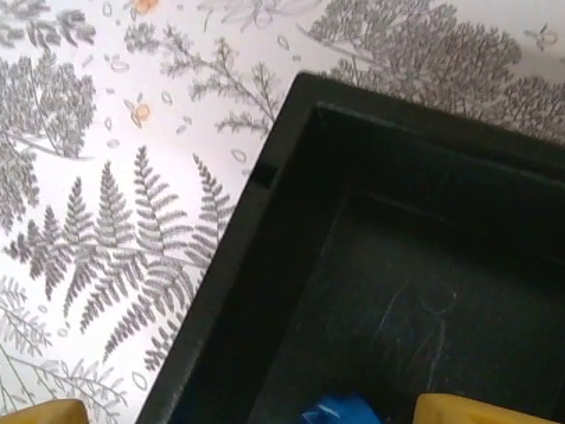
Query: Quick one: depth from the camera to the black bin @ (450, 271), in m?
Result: 0.213 m.
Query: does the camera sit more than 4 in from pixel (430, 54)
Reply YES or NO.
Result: YES.
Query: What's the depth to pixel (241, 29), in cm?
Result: 26.9 cm.
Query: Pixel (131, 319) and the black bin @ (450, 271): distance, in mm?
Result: 138 mm.
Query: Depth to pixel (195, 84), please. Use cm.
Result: 26.7 cm.
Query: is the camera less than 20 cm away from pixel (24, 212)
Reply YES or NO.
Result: NO.
